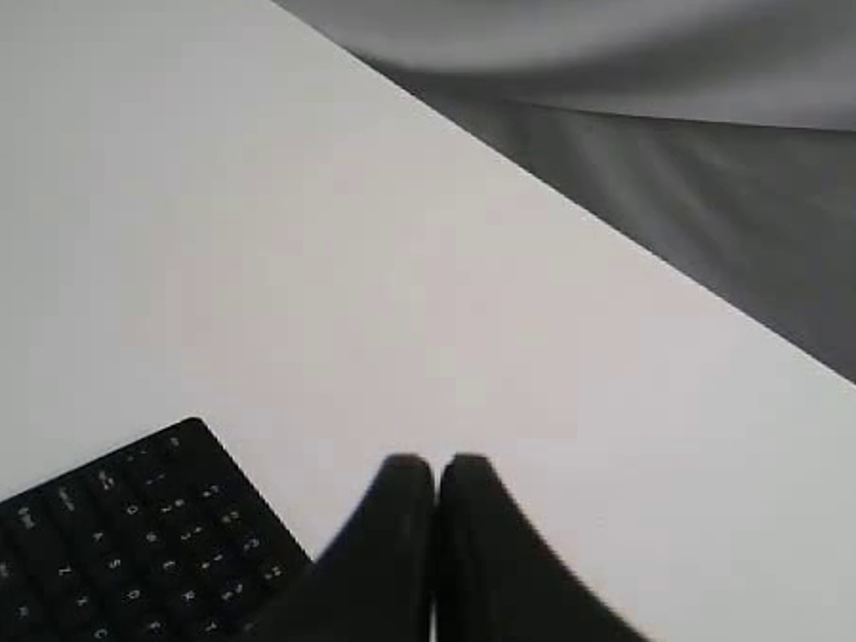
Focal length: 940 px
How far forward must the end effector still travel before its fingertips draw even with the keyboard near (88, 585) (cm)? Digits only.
25.4

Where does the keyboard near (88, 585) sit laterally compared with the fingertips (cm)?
14.9 to the left

